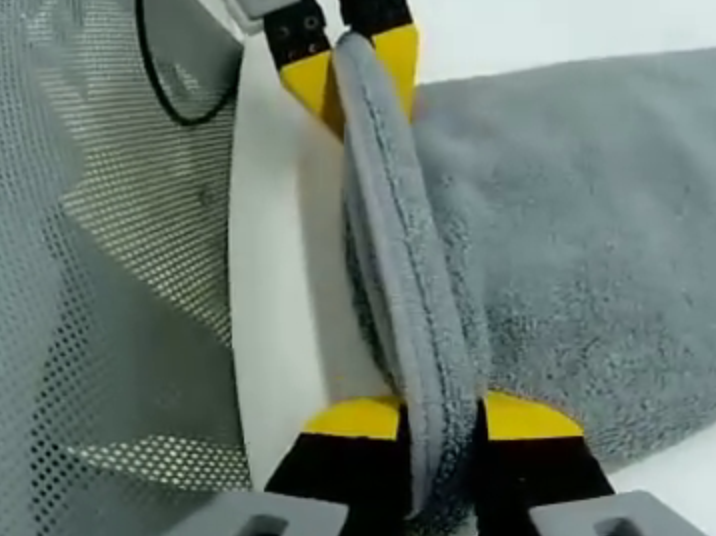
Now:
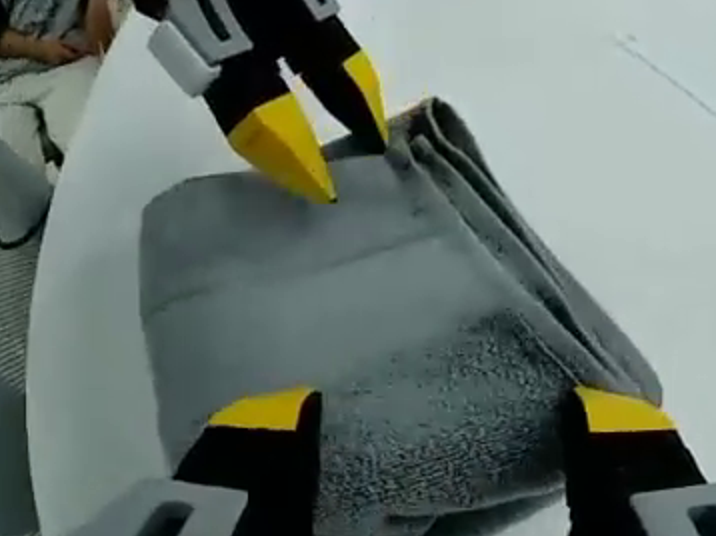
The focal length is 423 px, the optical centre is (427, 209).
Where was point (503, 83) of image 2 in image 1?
[693, 4]
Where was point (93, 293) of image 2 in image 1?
hidden
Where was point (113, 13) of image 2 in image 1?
out of view
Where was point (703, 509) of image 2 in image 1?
on the gripper
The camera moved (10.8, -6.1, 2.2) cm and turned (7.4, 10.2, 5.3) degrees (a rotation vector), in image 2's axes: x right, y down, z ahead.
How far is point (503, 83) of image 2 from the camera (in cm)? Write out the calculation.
Same point in image 1: (693, 4)
Lens distortion: too large to triangulate
Depth ≈ 34.1 cm
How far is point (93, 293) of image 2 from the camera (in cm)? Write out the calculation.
Same point in image 1: hidden, so can't triangulate
Depth ≈ 18.6 cm
